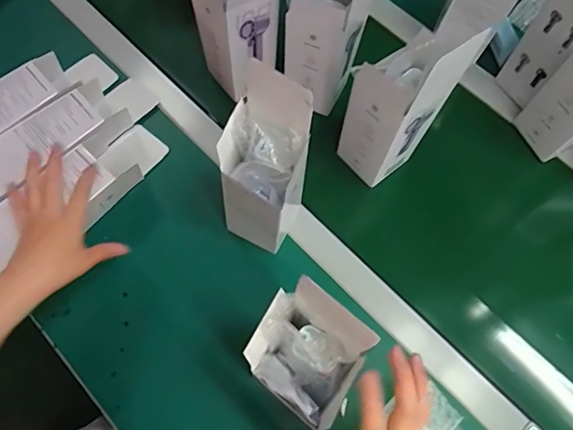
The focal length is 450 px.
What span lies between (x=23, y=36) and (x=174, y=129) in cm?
32.4

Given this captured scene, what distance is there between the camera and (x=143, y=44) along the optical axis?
2.948 feet

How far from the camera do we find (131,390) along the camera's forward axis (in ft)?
1.708

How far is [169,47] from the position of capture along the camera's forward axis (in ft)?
2.968

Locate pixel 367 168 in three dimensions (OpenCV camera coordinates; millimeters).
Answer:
(104, -60, 592)

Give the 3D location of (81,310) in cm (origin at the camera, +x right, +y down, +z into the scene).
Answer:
(-25.0, 11.6, 54.3)

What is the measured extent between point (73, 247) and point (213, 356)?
8.74 inches

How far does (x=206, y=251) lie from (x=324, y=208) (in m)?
0.304

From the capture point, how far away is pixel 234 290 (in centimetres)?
57.5

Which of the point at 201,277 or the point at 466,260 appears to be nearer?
the point at 201,277

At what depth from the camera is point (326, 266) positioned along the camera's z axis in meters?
0.613

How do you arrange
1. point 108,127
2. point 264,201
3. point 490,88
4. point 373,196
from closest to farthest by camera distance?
point 264,201 < point 108,127 < point 490,88 < point 373,196

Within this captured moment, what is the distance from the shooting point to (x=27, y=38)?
73.0cm

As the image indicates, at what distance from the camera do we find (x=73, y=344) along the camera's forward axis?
0.528 metres

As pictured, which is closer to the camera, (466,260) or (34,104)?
(34,104)

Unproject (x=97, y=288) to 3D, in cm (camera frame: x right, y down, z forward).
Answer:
(-23.3, 9.1, 55.2)

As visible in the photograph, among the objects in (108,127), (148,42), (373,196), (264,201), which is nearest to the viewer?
(264,201)

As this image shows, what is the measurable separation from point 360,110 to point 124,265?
342mm

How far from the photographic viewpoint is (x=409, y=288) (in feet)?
2.817

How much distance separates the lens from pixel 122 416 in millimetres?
511

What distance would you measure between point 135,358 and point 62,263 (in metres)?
0.156

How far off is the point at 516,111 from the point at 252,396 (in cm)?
53.2
